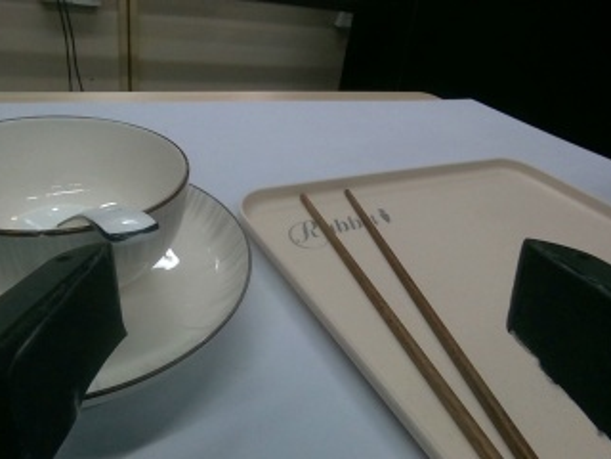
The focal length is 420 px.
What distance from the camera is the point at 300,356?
0.214 metres

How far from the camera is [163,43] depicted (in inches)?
59.11

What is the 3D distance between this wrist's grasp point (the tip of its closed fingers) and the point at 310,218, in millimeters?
208

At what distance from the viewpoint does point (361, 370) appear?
206 millimetres

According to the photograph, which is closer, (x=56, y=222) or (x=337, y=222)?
(x=56, y=222)

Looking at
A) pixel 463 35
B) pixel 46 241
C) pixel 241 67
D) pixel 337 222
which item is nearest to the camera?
pixel 46 241

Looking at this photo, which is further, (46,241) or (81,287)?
(46,241)

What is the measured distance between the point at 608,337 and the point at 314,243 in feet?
0.747

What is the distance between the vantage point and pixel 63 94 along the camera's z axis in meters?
0.566

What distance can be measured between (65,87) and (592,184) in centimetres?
151.6

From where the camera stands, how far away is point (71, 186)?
0.223 meters

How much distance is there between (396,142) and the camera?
1.684ft

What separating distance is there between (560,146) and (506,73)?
0.567 meters

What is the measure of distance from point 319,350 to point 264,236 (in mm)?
88

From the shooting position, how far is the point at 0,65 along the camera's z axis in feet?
4.044

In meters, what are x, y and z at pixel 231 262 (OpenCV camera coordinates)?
(-0.041, 0.019, 0.228)

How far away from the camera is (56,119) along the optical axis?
0.220m

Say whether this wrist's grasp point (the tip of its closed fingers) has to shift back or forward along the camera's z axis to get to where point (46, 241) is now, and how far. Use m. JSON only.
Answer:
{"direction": "forward", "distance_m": 0.027}

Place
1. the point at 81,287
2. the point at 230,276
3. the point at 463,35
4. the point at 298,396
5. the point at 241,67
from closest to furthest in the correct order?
the point at 81,287 → the point at 298,396 → the point at 230,276 → the point at 463,35 → the point at 241,67

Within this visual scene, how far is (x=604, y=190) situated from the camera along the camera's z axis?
0.514 metres

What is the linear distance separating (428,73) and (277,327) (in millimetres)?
1311

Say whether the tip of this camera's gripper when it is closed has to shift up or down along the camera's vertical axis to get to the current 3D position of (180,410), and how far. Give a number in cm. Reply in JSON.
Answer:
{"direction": "down", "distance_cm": 7.1}

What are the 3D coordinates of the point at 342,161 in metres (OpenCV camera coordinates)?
(0.037, -0.069, 0.430)

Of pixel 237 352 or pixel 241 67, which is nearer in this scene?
pixel 237 352

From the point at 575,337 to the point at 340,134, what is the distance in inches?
17.25

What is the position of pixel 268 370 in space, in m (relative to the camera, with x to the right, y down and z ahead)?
(-0.019, 0.069, 0.203)

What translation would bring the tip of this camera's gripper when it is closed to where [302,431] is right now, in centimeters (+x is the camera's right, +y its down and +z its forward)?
(-0.2, 8.1, 6.8)
